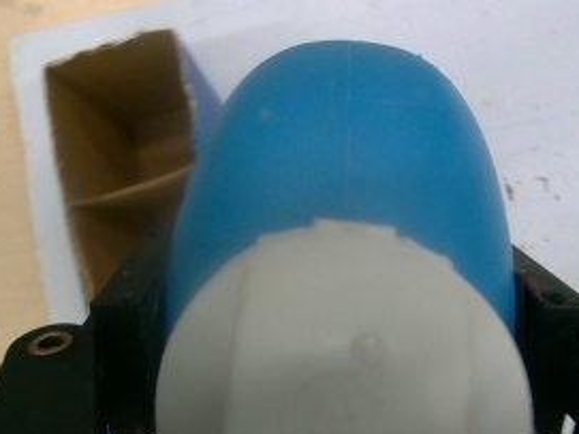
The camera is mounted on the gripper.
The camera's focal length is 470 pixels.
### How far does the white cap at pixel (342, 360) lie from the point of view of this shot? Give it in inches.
2.2 inches.

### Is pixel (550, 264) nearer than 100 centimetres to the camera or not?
yep

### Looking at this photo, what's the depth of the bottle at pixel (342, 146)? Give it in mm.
Approximately 76 millimetres.

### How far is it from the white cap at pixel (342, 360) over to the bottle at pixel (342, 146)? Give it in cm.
The distance is about 3.5 centimetres.

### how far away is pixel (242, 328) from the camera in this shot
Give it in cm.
Close to 6.0 centimetres.

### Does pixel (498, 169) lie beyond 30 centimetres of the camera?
yep

